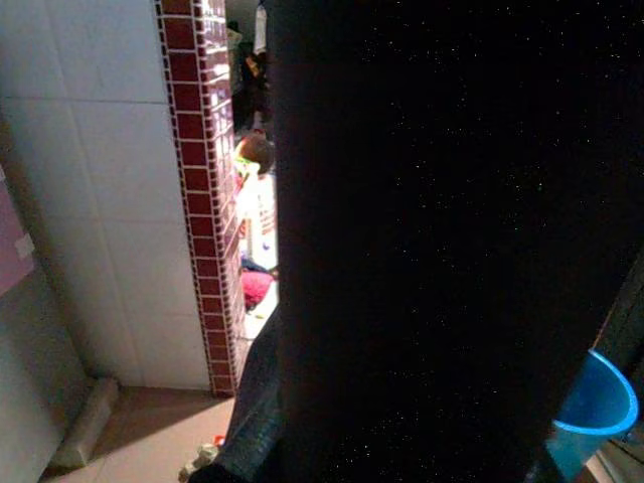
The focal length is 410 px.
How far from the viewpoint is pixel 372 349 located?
0.06 meters

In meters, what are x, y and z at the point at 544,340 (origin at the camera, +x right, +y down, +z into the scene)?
(0.032, 0.015, 0.060)

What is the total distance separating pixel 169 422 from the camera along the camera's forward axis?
0.97 metres

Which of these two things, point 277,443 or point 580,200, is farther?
point 277,443

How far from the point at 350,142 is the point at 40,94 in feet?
2.79

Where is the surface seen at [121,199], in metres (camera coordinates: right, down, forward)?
(-0.395, -0.069, 0.795)

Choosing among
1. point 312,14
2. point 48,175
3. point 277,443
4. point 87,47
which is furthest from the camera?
point 48,175

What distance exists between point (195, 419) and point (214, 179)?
0.60 meters

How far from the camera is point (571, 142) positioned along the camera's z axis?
4.8cm

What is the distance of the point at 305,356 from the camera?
6.7 centimetres

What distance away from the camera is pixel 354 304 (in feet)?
0.20

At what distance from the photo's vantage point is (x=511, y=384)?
6.4cm

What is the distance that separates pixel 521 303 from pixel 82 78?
2.666ft

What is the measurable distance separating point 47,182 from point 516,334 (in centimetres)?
92.8

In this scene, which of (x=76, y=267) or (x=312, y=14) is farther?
(x=76, y=267)

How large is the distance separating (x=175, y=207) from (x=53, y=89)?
10.98 inches

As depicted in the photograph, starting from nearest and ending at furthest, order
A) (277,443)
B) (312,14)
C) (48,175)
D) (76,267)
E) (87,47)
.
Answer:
(312,14) → (277,443) → (87,47) → (48,175) → (76,267)

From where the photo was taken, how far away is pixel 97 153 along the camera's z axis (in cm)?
75.2

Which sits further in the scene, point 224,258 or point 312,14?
point 224,258

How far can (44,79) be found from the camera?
0.69m

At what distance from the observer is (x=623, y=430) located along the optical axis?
0.70m

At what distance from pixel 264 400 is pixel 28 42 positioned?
820 mm

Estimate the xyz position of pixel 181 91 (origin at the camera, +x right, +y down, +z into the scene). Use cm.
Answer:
(-23.7, -24.0, 68.0)
